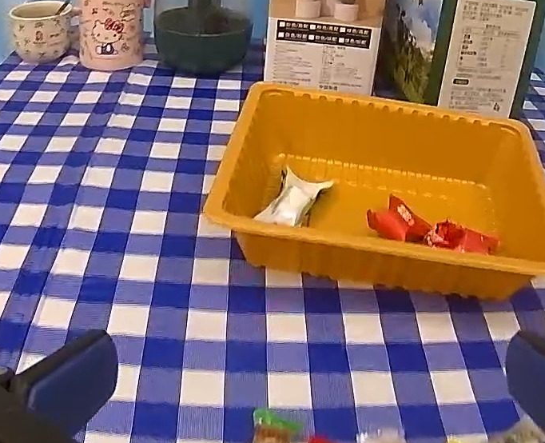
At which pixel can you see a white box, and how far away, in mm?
(329,13), 652 mm

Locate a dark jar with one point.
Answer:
(203, 3)

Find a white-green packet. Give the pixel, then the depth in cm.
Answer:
(293,201), 49.6 cm

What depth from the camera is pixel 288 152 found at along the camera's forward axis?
585mm

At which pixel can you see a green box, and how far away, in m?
(467, 31), 0.581 m

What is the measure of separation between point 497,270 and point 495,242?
0.280ft

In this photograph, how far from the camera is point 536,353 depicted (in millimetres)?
111

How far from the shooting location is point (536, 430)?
333 mm

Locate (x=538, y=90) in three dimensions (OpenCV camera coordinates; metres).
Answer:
(0.381, -0.186, 0.784)

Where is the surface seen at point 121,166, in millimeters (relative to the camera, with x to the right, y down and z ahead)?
(-145, -51, 556)

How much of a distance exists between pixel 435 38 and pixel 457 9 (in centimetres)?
4.0

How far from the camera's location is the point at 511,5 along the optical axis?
22.20 inches

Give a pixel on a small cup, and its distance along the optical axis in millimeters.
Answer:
[39,31], 704 millimeters

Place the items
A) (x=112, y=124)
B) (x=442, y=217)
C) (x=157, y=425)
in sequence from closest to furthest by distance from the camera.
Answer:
1. (x=157, y=425)
2. (x=442, y=217)
3. (x=112, y=124)

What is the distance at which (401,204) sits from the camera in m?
0.498

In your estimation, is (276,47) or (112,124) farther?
(276,47)

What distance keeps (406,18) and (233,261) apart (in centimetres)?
38.4

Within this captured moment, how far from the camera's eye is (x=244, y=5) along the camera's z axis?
70.8 centimetres

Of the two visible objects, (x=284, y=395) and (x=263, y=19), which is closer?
(x=284, y=395)

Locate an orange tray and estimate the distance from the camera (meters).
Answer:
(536, 196), 0.466 meters

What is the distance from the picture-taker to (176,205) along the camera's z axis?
20.43 inches

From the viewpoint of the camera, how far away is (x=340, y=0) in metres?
0.641

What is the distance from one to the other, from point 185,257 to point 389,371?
0.183m
